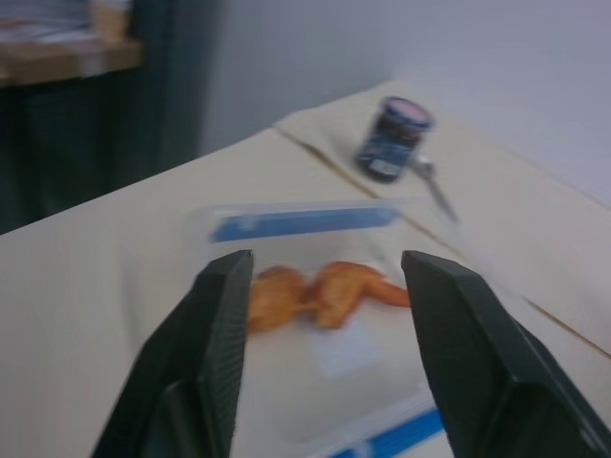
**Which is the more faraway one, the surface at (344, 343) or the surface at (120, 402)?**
the surface at (344, 343)

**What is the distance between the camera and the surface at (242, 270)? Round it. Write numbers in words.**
four inches

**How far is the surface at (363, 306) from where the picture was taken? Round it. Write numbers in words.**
ten inches

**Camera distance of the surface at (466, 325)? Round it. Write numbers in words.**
three inches

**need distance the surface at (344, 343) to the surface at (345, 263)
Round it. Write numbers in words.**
two inches

